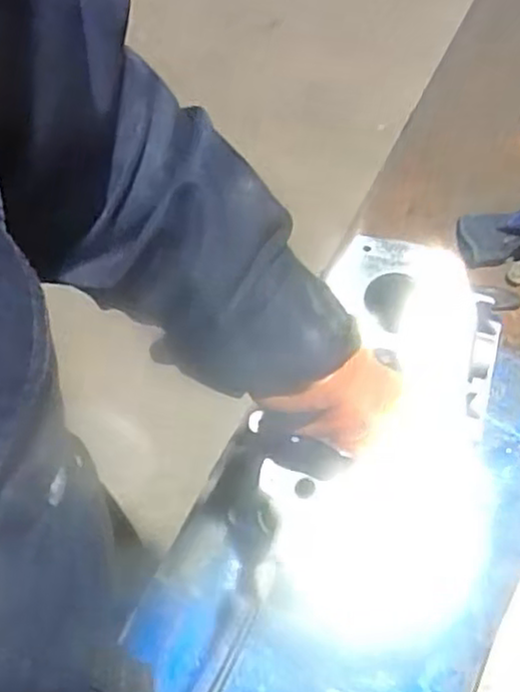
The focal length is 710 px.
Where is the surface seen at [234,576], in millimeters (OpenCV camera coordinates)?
(-21, 194, 582)

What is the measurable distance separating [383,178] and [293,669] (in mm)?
728

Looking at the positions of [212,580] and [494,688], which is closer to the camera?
[212,580]

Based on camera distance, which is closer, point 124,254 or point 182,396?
point 124,254

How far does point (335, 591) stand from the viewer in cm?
57.1

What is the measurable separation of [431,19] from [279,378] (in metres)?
1.571

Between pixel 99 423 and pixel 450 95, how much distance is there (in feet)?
2.379

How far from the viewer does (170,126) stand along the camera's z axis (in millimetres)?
330

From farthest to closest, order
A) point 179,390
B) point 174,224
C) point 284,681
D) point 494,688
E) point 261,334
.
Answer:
point 494,688
point 179,390
point 284,681
point 261,334
point 174,224

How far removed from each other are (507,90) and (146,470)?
0.761 metres

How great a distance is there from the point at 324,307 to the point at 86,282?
0.417 feet

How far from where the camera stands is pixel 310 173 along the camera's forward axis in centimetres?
151.9

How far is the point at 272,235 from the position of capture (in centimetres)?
36.3

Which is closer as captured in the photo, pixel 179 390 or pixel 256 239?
pixel 256 239

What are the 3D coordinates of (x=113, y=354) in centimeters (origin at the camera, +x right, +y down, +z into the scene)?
(-13.5, 0.8, 65.6)

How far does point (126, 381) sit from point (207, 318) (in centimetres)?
32.9

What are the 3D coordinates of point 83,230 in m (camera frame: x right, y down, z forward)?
(-0.079, -0.051, 0.324)

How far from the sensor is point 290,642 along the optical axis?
1.849 feet

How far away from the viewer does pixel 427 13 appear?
1706 millimetres

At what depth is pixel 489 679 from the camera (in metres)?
0.769

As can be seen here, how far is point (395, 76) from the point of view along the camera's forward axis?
1.716 metres

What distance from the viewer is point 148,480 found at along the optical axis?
2.382 ft

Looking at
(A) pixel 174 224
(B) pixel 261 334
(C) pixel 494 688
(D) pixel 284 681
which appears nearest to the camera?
(A) pixel 174 224
